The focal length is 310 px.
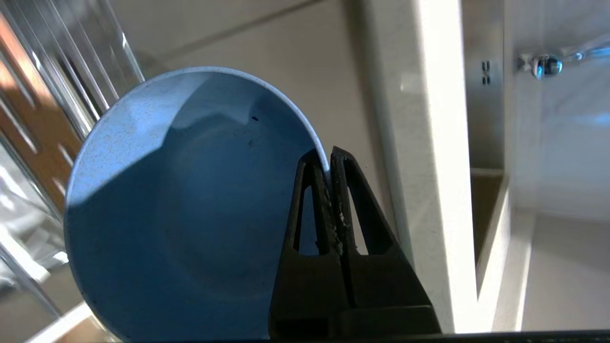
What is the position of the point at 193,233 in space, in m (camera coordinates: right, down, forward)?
(-0.068, 0.035, 0.187)

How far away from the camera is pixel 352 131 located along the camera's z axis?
312mm

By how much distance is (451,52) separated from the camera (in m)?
0.27

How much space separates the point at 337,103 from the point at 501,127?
1.645 ft

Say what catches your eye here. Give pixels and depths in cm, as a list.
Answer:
- pale blue bowl (190, 205): 18.7 cm

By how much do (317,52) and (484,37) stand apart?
443mm

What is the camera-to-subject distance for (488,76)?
0.59 meters

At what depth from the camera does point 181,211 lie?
0.612 ft

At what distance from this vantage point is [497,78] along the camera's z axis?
0.59 meters

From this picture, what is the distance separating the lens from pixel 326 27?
272 millimetres

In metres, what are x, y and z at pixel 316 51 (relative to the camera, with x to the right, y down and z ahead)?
(0.011, -0.116, 0.284)

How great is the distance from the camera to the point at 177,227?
0.19 m

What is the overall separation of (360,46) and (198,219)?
0.20 metres

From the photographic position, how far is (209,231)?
187 millimetres
